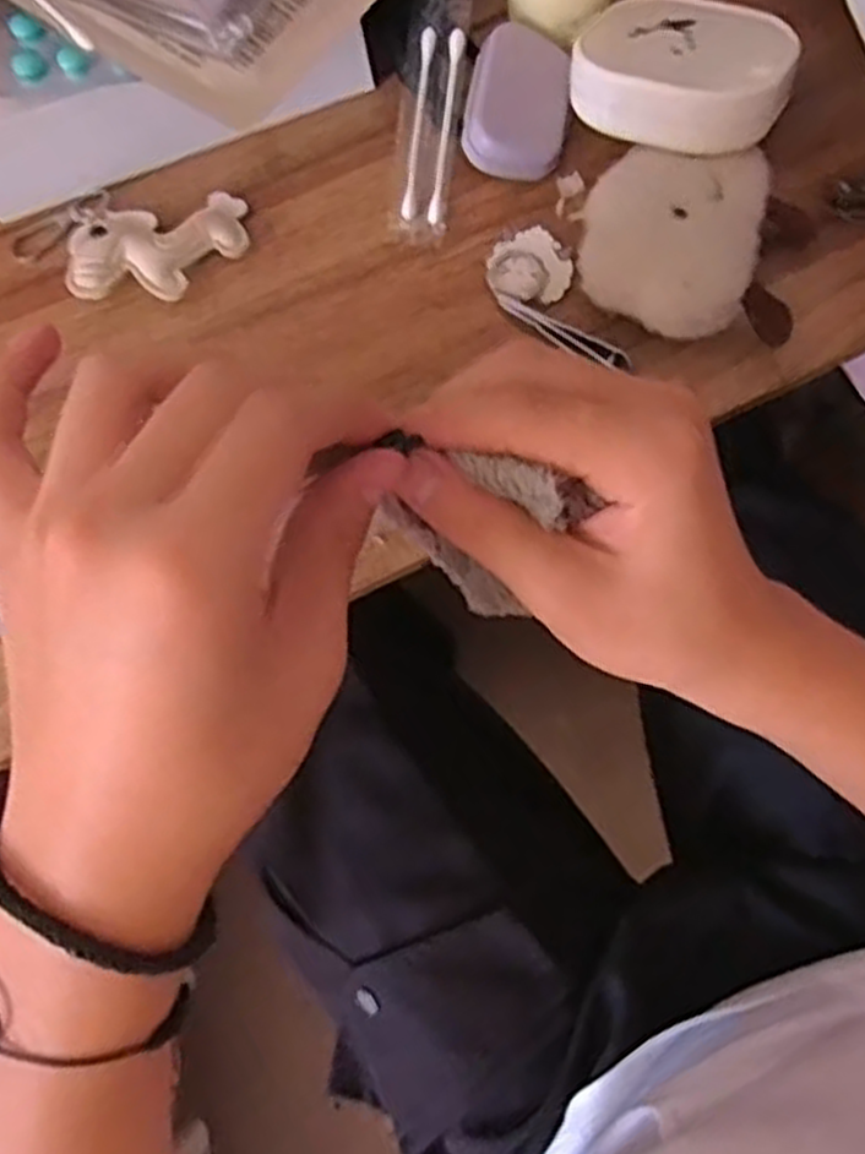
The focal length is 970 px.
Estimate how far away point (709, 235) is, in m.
0.344
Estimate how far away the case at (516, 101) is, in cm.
38.4
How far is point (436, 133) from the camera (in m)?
0.382
